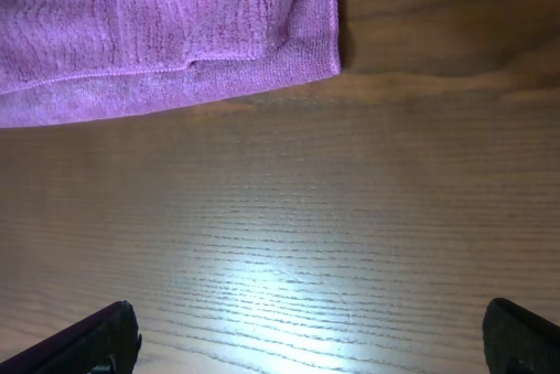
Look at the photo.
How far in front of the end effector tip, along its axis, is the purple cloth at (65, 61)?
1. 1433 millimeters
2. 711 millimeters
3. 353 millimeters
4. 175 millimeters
4. 175 millimeters
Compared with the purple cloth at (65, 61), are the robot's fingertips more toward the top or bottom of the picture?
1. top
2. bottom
2. bottom
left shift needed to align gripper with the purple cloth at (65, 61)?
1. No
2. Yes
2. Yes
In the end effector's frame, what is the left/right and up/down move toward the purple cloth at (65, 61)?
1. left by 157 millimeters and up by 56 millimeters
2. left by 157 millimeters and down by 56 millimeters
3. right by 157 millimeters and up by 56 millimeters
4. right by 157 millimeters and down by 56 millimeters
1. left by 157 millimeters and up by 56 millimeters
